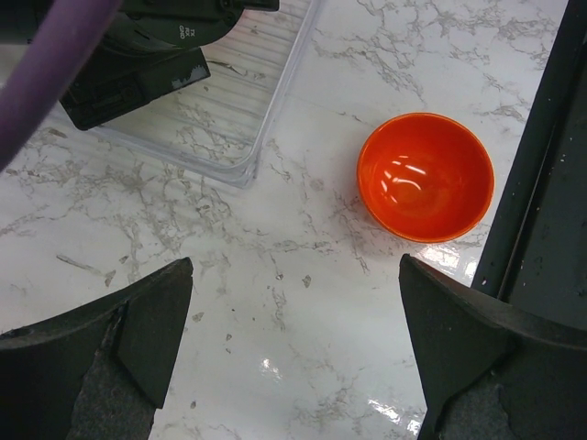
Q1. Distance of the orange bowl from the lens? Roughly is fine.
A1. 0.33m.

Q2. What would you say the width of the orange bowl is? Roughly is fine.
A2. 0.11m.

